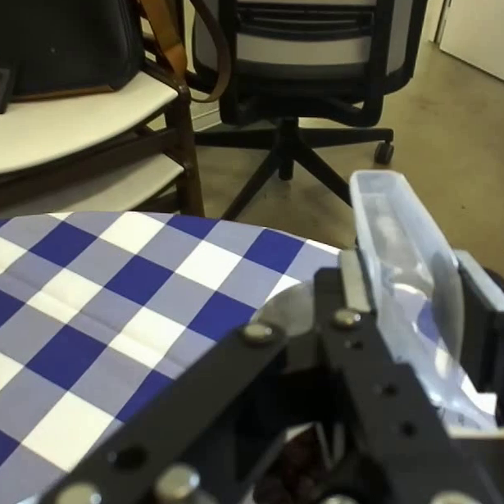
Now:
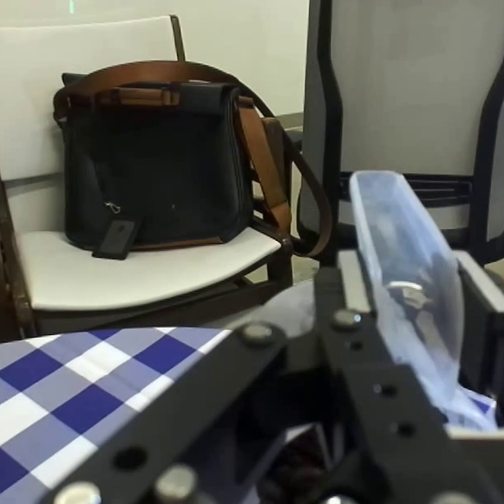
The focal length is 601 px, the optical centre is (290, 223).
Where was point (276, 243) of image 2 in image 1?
[173, 91]
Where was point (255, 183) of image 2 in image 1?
[143, 19]
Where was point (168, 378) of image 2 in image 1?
[74, 270]
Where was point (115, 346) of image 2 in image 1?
[9, 239]
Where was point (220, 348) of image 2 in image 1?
on the gripper
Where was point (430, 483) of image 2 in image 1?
on the gripper
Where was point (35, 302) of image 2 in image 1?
out of view
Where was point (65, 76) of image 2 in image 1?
out of view
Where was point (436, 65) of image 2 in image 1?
out of view
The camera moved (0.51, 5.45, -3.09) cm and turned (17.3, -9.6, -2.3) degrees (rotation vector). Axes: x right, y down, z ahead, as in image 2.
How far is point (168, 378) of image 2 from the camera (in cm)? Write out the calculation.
Match in image 1: (74, 270)
Lens distortion: small
With the camera's turn undone = (74, 270) rotated by (-17.3, 9.6, 2.3) degrees = (167, 449)
Parallax in y = 449 - 378 = 71 px
Pixels from centre = 449 - 223 = 226 px
Depth = (focal length * move down - pixels from centre * move ahead) / parallax = (601 * 5.45 - 226 * (-3.09)) / 71 = (3275.45 - (-698.34)) / 71 = 3973.79 / 71 = 56.0 cm
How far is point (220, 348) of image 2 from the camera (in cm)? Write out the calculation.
Match in image 1: it moves with the camera, so can't triangulate
Depth ≈ 11.7 cm
